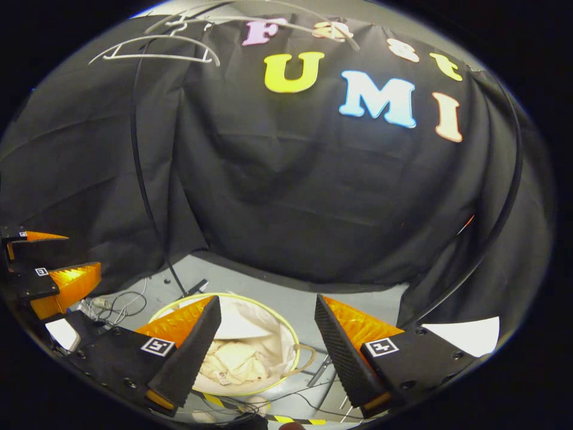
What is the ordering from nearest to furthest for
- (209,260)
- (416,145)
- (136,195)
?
(416,145), (136,195), (209,260)

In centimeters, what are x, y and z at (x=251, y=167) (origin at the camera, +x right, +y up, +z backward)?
(-15.5, 24.4, -83.0)

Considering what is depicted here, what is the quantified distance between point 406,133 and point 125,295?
5.364 feet

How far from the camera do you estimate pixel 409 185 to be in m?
0.69

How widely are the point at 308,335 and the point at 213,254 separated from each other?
0.76m

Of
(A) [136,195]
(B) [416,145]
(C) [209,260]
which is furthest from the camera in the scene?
(C) [209,260]

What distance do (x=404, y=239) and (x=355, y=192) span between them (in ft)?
1.24

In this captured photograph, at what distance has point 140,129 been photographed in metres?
0.65

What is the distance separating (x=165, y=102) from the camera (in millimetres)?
702

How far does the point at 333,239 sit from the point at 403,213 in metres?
0.35

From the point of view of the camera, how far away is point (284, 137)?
758 mm

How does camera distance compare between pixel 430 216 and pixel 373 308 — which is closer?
pixel 430 216

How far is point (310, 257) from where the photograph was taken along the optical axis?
36.46 inches

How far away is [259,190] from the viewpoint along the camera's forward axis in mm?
857

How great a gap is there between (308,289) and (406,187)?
2.458ft

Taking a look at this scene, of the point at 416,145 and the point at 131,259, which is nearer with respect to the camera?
the point at 416,145

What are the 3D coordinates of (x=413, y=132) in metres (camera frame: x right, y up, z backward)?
(0.544, 0.394, -0.601)

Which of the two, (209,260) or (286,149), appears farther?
(209,260)

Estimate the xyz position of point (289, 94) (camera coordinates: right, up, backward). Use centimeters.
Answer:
(2.6, 60.4, -69.2)

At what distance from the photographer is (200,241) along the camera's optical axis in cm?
107.1

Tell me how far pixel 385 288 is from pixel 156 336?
1.21 m

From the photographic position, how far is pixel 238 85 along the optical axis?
0.71m

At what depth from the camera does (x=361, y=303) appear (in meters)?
0.89
